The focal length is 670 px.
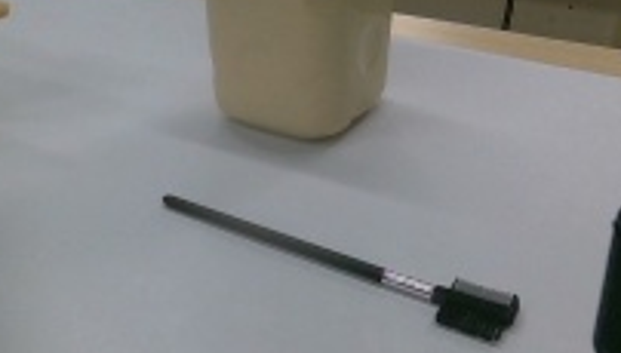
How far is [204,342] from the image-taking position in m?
0.244

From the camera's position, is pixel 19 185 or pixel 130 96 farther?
pixel 130 96

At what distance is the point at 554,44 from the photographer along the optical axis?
0.545m

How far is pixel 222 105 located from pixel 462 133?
13.3cm

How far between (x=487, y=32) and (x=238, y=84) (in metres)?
0.281

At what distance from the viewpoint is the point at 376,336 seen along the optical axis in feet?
0.817

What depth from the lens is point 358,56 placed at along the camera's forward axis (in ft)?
1.158

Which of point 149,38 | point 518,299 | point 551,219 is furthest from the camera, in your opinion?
point 149,38

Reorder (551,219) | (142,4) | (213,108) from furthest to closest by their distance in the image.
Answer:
(142,4), (213,108), (551,219)

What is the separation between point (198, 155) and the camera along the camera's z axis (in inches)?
14.16

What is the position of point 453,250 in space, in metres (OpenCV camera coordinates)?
(0.059, 0.031, 0.292)

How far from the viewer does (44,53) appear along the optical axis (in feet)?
1.600

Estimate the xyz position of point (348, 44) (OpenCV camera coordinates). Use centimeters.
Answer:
(1.8, -6.6, 34.2)

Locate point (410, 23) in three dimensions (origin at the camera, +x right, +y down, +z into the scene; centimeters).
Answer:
(8.3, -13.1, 59.0)

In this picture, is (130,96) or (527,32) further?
(527,32)

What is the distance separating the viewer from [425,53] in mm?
473

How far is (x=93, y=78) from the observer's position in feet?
1.474

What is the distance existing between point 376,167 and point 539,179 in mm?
76

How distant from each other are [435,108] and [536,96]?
6.1cm

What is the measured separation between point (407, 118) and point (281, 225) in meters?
0.124

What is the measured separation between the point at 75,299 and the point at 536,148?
0.243 m

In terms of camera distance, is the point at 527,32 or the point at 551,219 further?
the point at 527,32

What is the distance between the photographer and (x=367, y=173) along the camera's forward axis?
0.344m
